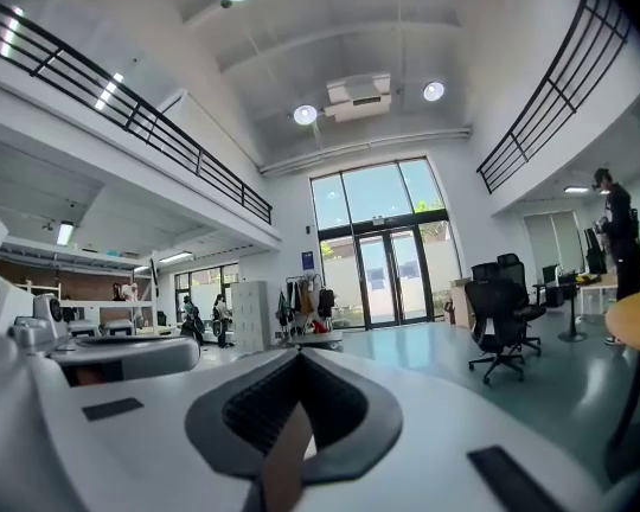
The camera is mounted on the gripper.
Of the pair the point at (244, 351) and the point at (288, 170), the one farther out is the point at (288, 170).
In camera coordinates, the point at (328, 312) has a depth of 4.04m.
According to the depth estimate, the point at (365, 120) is 4.60m from the camera.
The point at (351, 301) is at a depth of 4.57m.
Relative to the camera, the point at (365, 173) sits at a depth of 5.02m.
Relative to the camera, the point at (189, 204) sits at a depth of 1.99m.
